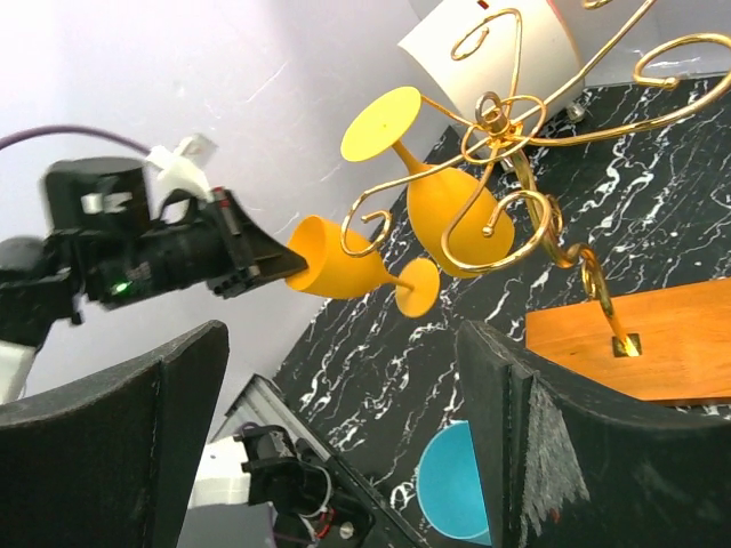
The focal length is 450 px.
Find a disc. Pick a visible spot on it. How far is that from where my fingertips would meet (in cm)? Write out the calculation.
Where the fingertips would meet: at (341, 328), depth ≈ 14.9 cm
Disc: at (386, 119), depth ≈ 34.8 cm
Forward = object depth − fingertip depth = 34.8 − 14.9 = 19.9 cm
Right of the fingertips ≈ 2.4 cm
Down from the fingertips ≈ -14.0 cm
Straight-line distance = √(forward² + right² + down²) = √(19.9² + 2.4² + (-14.0)²) = 24.4 cm
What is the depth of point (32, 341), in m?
0.343
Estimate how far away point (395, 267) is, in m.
0.785
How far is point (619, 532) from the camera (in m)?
0.065
